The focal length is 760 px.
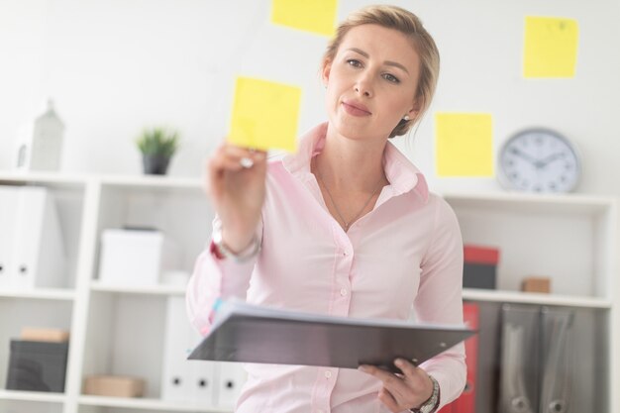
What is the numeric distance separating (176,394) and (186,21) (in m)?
1.11

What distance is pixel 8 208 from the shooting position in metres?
2.37

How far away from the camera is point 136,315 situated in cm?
240

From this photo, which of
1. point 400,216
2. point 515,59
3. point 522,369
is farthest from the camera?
point 522,369

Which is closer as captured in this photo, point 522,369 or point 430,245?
point 430,245

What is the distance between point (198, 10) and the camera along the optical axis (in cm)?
223

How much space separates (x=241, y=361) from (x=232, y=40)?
4.69ft

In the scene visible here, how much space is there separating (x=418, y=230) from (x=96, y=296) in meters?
1.52

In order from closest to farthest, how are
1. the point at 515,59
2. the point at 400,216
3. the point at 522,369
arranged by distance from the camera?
1. the point at 400,216
2. the point at 515,59
3. the point at 522,369

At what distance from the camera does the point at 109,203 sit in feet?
8.07

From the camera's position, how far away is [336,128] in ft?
3.42

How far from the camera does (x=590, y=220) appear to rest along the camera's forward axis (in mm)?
2402

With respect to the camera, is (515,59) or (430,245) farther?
(515,59)

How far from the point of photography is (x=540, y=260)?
2441 mm

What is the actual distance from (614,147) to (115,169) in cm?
166

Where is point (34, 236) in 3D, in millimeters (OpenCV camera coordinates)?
(-854, 92, 2369)

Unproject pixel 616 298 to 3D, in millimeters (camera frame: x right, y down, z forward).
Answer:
(900, 271, 2246)

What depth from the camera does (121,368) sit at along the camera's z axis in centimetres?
238

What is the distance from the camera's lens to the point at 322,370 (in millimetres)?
991

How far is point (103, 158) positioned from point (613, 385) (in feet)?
5.85

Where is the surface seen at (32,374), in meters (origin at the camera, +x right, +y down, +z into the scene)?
(-0.81, 0.49, 2.22)

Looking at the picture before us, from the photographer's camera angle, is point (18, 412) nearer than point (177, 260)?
Yes

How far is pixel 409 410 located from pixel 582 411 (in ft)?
4.80
